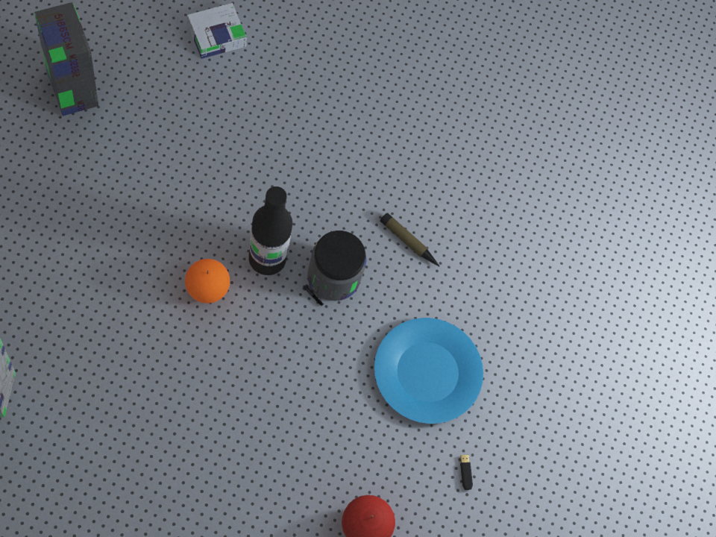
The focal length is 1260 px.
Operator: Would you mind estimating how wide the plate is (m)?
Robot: 0.17 metres or so.
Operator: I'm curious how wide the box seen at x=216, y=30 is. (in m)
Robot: The box seen at x=216, y=30: about 0.08 metres.
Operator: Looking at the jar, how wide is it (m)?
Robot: Somewhere near 0.08 metres.
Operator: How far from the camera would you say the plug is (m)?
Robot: Around 1.89 metres.
